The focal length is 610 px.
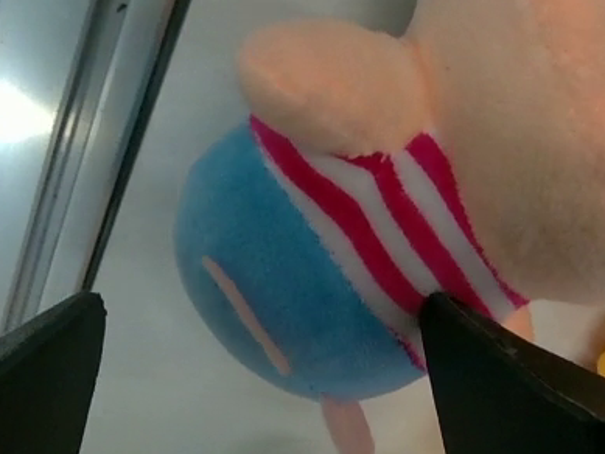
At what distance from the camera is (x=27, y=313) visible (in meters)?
0.189

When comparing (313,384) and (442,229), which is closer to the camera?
(442,229)

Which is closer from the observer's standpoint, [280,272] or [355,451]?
[280,272]

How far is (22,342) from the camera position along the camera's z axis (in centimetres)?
10.4

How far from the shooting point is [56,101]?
0.162 meters

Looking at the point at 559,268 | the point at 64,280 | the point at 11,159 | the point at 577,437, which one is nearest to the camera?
the point at 577,437

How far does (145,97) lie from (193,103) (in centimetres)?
1.4

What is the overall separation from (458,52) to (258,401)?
0.154m

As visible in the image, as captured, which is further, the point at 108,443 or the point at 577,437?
the point at 108,443

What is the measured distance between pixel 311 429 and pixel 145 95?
0.478 ft

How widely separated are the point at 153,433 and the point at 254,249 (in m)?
0.115

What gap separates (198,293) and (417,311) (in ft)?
0.182

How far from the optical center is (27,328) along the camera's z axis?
11.2 cm

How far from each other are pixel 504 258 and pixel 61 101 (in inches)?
4.71

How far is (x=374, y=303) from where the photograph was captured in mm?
145

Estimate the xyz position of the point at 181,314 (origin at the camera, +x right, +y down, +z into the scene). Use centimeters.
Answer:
(-4.1, 2.9, 20.3)

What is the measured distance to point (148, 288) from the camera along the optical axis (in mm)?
196

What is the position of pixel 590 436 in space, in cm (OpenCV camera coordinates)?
(3.5, 2.5, 7.5)

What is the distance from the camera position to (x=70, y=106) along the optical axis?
0.163 metres

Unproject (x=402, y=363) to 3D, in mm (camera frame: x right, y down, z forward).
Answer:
(25, 34, 154)

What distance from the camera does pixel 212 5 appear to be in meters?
0.161

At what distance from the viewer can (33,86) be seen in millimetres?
158

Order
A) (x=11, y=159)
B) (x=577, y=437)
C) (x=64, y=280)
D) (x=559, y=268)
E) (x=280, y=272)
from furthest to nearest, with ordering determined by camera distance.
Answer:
(x=64, y=280) > (x=11, y=159) > (x=280, y=272) > (x=559, y=268) > (x=577, y=437)
